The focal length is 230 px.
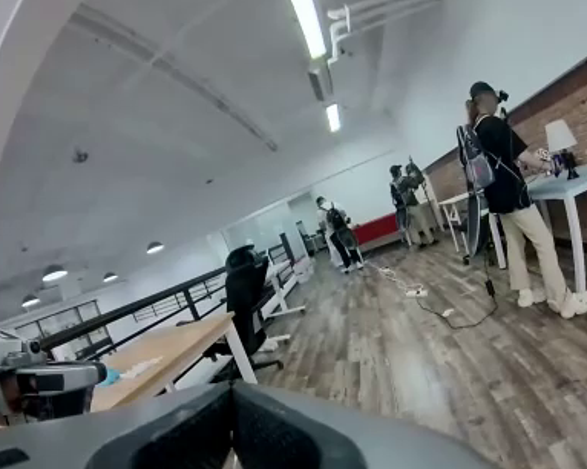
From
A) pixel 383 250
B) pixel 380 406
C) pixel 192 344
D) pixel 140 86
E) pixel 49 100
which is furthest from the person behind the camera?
pixel 383 250

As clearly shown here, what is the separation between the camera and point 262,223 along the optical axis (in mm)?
5324

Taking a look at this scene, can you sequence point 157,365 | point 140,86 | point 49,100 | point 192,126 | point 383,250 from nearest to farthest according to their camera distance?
1. point 157,365
2. point 49,100
3. point 140,86
4. point 192,126
5. point 383,250

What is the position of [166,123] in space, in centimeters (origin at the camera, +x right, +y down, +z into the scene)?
(-181.9, -176.2, 304.5)

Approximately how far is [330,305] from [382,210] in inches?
126.26

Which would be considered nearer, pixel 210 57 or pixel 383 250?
pixel 210 57

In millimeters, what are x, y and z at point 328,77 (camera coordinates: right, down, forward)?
(550, -2106, 2962)

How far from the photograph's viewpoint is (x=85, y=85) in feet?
5.552

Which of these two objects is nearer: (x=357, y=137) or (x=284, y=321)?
(x=284, y=321)

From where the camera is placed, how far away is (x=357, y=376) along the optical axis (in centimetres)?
141.8

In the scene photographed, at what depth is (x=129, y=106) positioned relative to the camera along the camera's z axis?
7.759 ft

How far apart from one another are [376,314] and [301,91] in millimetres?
3735

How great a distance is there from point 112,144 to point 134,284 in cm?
321.6

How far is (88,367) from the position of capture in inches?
6.03

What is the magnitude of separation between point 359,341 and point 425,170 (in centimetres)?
455.1

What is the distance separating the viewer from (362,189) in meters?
5.467

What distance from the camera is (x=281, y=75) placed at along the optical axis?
3.339m

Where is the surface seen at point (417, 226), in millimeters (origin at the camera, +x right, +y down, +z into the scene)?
(2340, -198, 4348)

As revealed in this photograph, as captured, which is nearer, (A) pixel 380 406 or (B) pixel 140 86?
(A) pixel 380 406

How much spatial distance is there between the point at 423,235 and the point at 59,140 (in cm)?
608.7

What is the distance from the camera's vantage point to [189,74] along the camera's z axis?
8.176 feet

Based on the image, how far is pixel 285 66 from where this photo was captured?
3.170 m

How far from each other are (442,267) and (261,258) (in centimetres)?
257.5
